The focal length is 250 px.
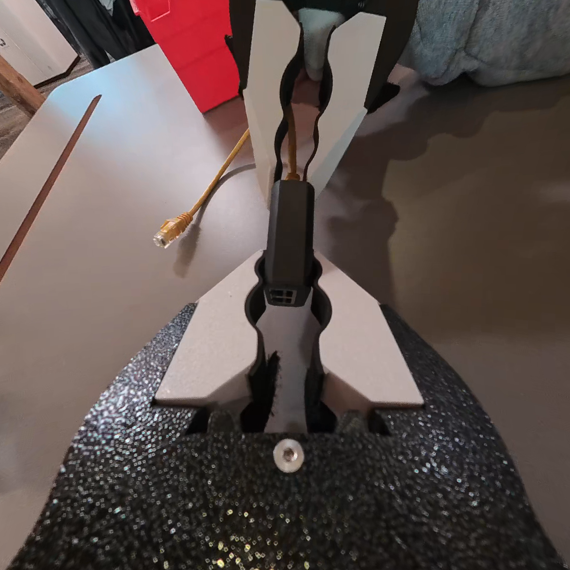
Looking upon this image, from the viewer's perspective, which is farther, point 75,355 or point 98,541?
point 75,355

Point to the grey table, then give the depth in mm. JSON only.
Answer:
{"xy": [81, 287], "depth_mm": 233}

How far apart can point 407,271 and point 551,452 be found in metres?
0.101

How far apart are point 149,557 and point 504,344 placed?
15.9 centimetres

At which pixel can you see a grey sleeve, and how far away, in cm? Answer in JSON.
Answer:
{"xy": [507, 32], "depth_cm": 16.5}

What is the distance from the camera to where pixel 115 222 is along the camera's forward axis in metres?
0.267

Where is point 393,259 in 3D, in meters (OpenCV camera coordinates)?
(0.071, -0.017, 0.166)

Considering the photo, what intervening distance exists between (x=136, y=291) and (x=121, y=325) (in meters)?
0.029

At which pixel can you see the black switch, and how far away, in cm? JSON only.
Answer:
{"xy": [289, 235], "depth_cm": 11.1}

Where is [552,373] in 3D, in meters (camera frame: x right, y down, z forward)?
(0.124, 0.041, 0.119)

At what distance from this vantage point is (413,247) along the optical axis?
0.545 feet

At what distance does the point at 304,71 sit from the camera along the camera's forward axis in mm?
179

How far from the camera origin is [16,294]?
0.253m

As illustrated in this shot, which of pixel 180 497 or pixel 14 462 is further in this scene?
pixel 14 462

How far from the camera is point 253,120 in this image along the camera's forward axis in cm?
13.8

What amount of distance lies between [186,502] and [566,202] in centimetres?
23.3

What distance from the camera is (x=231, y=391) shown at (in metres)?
0.067

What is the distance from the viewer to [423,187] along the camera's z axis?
18.5 cm

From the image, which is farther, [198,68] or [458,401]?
[198,68]

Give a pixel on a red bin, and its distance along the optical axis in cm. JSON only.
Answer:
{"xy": [193, 42], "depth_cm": 26.1}

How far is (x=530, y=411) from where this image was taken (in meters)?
0.115
